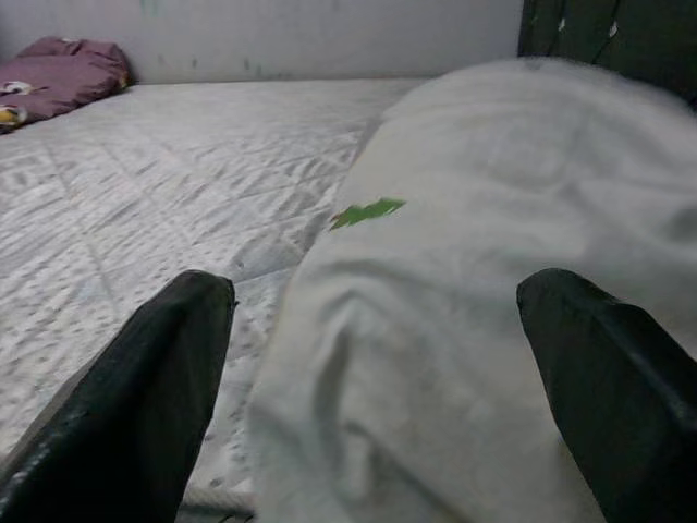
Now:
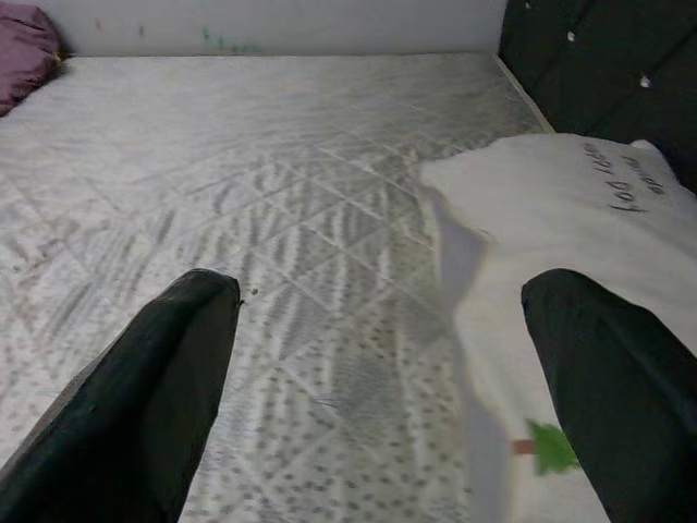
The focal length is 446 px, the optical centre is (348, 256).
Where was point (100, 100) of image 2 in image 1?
[143, 105]
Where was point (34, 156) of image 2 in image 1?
[71, 132]
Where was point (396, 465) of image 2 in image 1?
[267, 319]
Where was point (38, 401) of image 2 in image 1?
out of view
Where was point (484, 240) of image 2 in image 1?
[395, 121]
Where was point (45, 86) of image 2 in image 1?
[105, 98]
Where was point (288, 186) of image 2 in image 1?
[270, 148]
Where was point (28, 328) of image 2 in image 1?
out of view
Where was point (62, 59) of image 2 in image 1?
[128, 85]
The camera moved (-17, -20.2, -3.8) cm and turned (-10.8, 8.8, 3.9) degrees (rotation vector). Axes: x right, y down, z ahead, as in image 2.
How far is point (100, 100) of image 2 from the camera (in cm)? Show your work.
Same point in image 1: (143, 105)
Lens distortion: small
With the camera's turn undone = (143, 105) rotated by (10.8, -8.8, -3.9) degrees = (13, 3)
Shift in y = 3 − 100 = -97 px
Pixels from centre = 3 − 256 = -253 px
Depth = (focal length × move down − pixels from centre × move ahead) / shift = (446 × (-20.2) − (-253) × (-3.8)) / (-97) = (-9009.2 − 961.4) / (-97) = -9970.6 / (-97) = 102.8 cm
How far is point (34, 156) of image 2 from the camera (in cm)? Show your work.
Same point in image 1: (71, 132)
Lens distortion: small
With the camera's turn undone = (71, 132) rotated by (10.8, -8.8, -3.9) degrees = (-76, 39)
Shift in y = 39 − 156 = -117 px
Pixels from centre = 39 − 256 = -217 px
Depth = (focal length × move down − pixels from centre × move ahead) / shift = (446 × (-20.2) − (-217) × (-3.8)) / (-117) = (-9009.2 − 824.6) / (-117) = -9833.8 / (-117) = 84.0 cm
